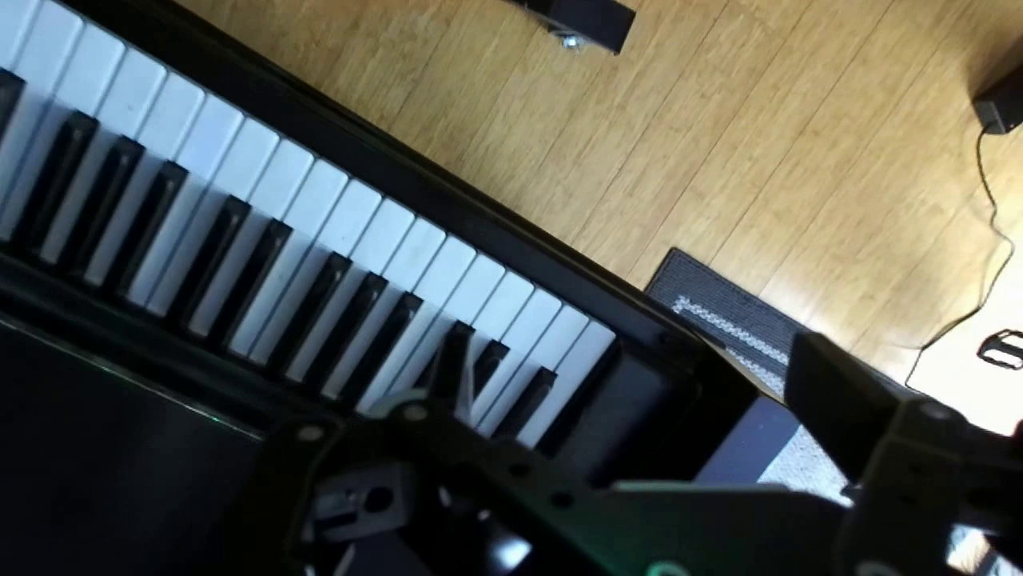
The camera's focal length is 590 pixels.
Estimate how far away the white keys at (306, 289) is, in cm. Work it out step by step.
True size ≈ 14.3 cm
Opposite edges: (263, 363), (368, 186)
Size in the image = √((368 - 263)² + (363 - 186)²) = 206 px
Depth = focal length × true size / size in the image = 590 × 14.3 / 206 = 41.0 cm
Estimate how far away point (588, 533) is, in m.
0.076
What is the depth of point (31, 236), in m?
0.360
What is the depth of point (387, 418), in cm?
11.5
